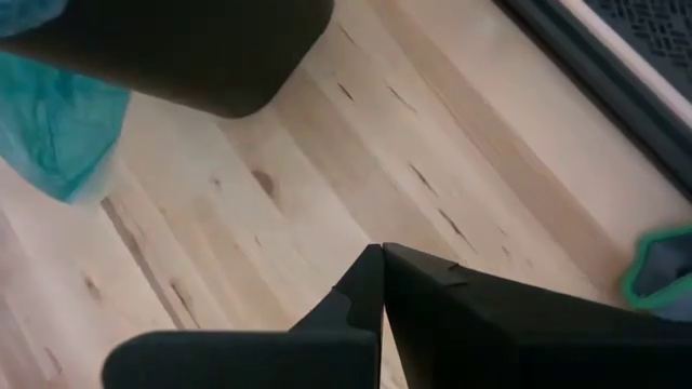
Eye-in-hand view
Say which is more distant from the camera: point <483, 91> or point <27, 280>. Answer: point <27, 280>
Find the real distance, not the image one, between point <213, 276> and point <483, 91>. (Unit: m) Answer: 0.258 meters
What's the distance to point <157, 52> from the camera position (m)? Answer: 0.174 meters
